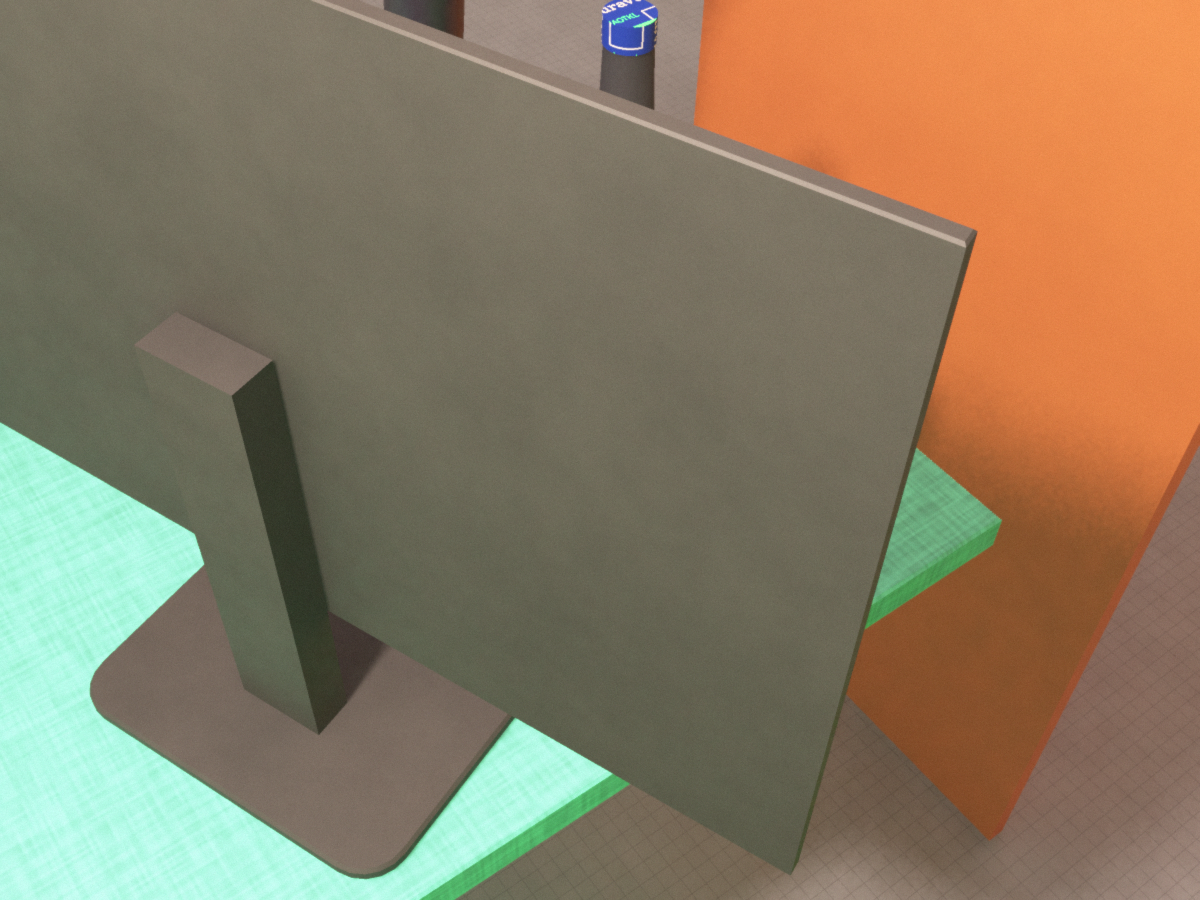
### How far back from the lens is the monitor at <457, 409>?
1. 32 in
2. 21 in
2.

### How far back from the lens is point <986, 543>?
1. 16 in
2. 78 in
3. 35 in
3.

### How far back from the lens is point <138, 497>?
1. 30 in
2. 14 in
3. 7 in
1.

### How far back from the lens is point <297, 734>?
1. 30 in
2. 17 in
1.

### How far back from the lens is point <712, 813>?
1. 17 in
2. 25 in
2.

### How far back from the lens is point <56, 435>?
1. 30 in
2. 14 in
1.

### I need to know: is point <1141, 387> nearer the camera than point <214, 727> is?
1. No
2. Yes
1.

